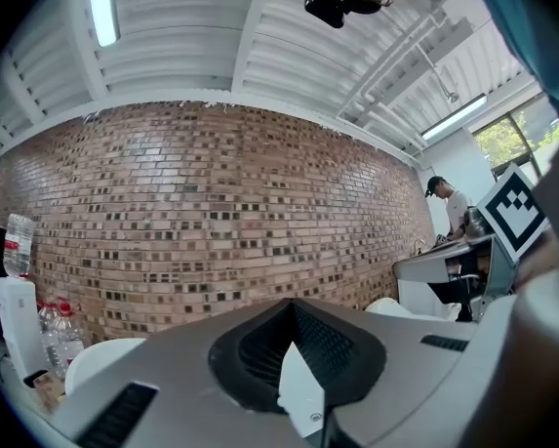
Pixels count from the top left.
Operator: Is the surface at <274, 269> nearer to the camera than the surface at <203, 294>, or the other way round?
A: the surface at <203, 294>
B: the surface at <274, 269>
Robot: A
Operator: Is the surface at <354, 264> nearer to the camera than the surface at <336, 96>, or the other way round?
A: the surface at <354, 264>
B: the surface at <336, 96>
Robot: A
Operator: Is the surface at <352, 265> nearer to the camera than the surface at <273, 238>, or the other way round?
A: the surface at <352, 265>
B: the surface at <273, 238>
Robot: B
Operator: Measure the surface at <405, 212> to the surface at <274, 269>, straight line.
A: 199.0cm
B: 98.9cm
Robot: A
Operator: depth of the surface at <405, 212>
A: 166.0cm
B: 291.4cm
Robot: A
Operator: Determine the distance from the surface at <203, 294> to the surface at <336, 96>.
A: 58.7cm
B: 119.0cm
C: 241.2cm
D: 29.0cm
Robot: C
